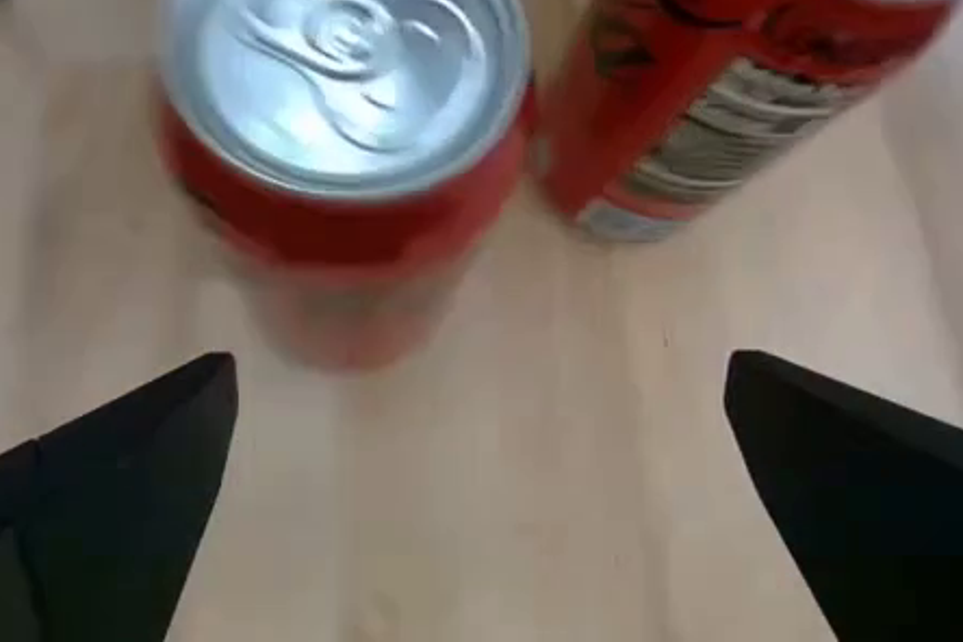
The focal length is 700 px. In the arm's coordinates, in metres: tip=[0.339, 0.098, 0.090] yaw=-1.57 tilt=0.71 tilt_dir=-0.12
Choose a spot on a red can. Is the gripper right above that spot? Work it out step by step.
Red can: at (345, 68)
Where the gripper would land: (423, 434)
Error right in the picture: about -0.024 m
Error up in the picture: about 0.042 m
Picture right, in the arm's axes = (cos(yaw), sin(yaw)) = (cos(-1.57), sin(-1.57)) = (0.001, -1.000)
Picture up, in the arm's axes = (-sin(yaw), cos(yaw)) = (1.000, 0.001)
Move = error right * picture right + error up * picture up = -0.024 * (0.001, -1.000) + 0.042 * (1.000, 0.001) = (0.042, 0.024) m
Target = tip + move = (0.339, 0.098) + (0.042, 0.024) = (0.381, 0.122) m
Distance to move = sqrt(0.042^2 + 0.024^2) = 0.048 m
Lined up (within 0.02 m)? 0.048 >= 0.02, so no
